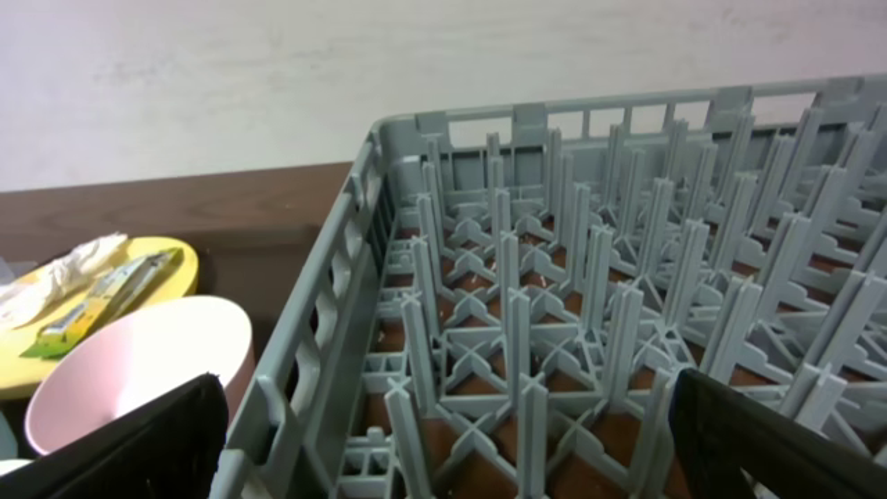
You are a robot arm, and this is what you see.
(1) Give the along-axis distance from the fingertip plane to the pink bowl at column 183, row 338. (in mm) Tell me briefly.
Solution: 180 mm along the approach axis.
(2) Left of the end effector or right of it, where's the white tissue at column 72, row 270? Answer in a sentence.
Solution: It's left for the white tissue at column 72, row 270.
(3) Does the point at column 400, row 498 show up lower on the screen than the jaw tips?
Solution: Yes.
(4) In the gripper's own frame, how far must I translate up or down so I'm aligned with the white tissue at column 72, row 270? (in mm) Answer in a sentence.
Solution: Shift 113 mm down.
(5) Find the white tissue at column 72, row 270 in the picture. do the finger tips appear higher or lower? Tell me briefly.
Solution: The finger tips are lower in the picture.
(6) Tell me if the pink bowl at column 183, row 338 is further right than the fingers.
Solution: No.
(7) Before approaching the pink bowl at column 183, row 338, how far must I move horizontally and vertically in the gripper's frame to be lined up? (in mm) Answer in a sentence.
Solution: Move 177 mm left and 113 mm down.
